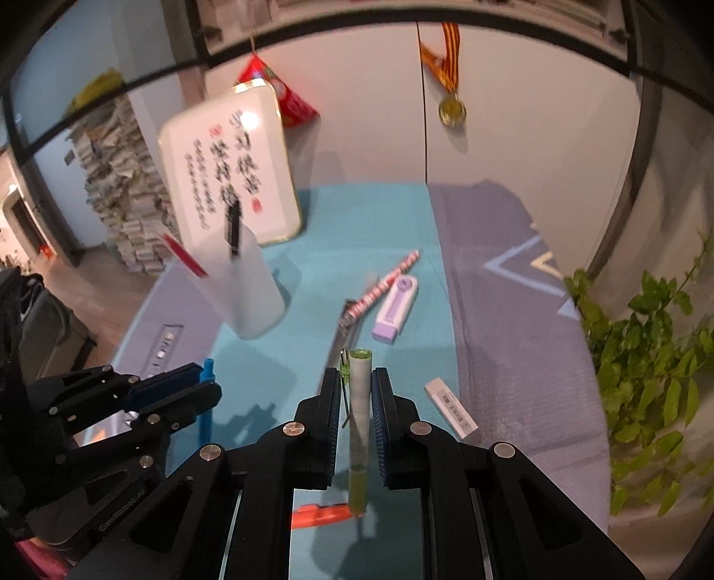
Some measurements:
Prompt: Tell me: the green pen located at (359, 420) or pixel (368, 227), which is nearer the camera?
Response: The green pen located at (359, 420)

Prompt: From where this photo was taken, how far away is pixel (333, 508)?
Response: Around 15 centimetres

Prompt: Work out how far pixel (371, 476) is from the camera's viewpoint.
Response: Around 18 centimetres

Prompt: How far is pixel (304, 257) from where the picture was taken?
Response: Around 34 centimetres

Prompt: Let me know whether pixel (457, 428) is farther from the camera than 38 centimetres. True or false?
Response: False

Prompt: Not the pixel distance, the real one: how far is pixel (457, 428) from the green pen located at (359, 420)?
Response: Around 11 centimetres

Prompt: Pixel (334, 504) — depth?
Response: Around 16 centimetres

